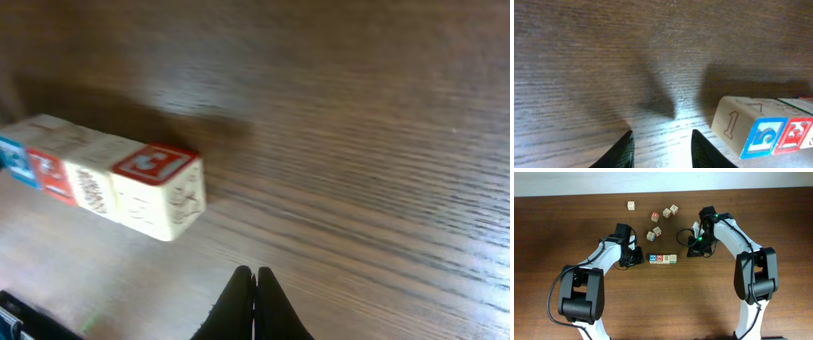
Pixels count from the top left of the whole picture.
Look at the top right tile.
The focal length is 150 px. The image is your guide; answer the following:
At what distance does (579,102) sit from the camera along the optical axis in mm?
80

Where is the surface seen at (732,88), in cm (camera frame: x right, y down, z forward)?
(5.1, 0.3, 11.2)

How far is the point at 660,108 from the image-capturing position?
9.8 cm

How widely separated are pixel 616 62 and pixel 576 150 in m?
0.06

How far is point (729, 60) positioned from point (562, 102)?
10.3cm

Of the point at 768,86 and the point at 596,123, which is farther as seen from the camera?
the point at 768,86

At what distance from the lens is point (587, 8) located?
0.220 feet

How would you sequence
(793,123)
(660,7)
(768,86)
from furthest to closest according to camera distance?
1. (768,86)
2. (793,123)
3. (660,7)

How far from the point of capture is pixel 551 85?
0.238 ft

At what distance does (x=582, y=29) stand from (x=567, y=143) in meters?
0.06

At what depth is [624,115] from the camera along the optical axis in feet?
0.30

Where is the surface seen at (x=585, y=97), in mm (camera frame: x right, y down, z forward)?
(-41, 7, 80)

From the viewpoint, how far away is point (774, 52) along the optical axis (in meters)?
0.11

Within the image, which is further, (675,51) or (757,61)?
(757,61)

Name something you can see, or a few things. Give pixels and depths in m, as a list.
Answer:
- blue-faced end block [751,133]: 0.089 m

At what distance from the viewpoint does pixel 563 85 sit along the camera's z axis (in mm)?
75

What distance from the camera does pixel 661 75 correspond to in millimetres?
90
